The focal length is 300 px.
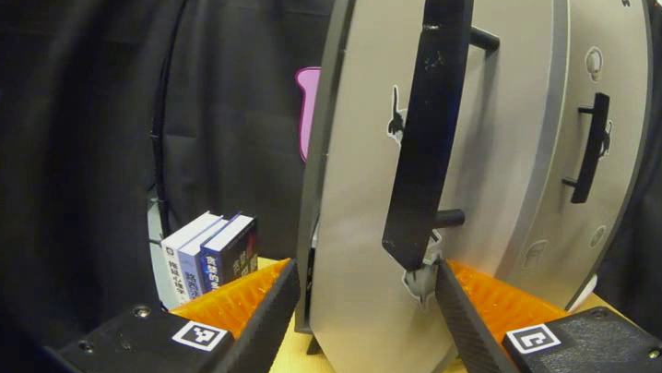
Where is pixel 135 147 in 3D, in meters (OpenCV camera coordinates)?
(-0.428, -0.072, 0.536)

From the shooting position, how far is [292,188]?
28.18 inches

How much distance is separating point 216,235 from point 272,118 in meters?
0.34

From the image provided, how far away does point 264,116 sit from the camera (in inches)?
25.97

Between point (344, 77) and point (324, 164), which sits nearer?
point (344, 77)

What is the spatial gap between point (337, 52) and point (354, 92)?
0.233 ft

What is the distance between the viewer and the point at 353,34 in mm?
273

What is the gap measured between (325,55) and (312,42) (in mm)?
348

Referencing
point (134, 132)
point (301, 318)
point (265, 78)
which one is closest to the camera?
point (301, 318)

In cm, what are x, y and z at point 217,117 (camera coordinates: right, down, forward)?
(-28.1, -17.6, 66.1)

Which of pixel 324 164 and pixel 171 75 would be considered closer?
pixel 324 164

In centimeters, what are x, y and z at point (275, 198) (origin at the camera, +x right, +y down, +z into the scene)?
(-14.0, 3.8, 73.3)

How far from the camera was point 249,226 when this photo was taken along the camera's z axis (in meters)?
0.54

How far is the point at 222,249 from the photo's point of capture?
426mm

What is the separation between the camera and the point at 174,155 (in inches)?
24.93

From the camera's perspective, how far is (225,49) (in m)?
0.60

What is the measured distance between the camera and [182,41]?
1.774 feet

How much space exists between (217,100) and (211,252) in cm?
42.1

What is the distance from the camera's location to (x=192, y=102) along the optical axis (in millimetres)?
610

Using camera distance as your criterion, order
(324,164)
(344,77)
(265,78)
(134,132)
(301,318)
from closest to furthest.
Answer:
(344,77) → (324,164) → (301,318) → (134,132) → (265,78)

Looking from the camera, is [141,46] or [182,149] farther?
[182,149]

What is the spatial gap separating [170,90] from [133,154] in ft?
0.61

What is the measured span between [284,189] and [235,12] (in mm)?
508
